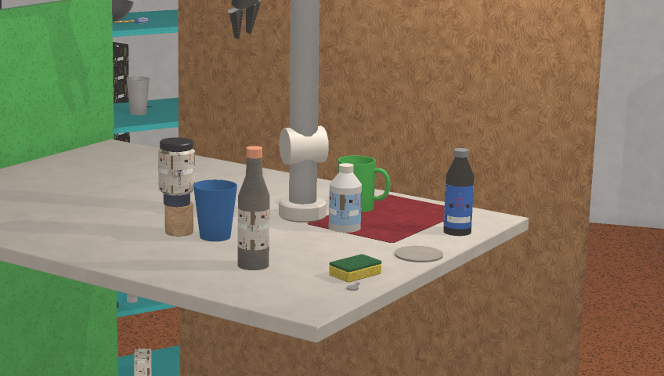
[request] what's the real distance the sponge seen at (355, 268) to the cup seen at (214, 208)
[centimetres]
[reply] 36cm
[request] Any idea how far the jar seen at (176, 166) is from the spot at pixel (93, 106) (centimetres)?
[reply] 85cm
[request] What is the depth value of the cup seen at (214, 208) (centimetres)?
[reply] 284cm
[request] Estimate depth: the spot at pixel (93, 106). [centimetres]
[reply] 363cm
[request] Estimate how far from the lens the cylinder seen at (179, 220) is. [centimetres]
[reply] 289cm
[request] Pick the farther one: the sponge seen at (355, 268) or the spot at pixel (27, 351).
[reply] The spot at pixel (27, 351)
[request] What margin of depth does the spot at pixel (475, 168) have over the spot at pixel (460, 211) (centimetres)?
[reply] 55cm
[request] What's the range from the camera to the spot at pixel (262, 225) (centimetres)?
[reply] 268cm
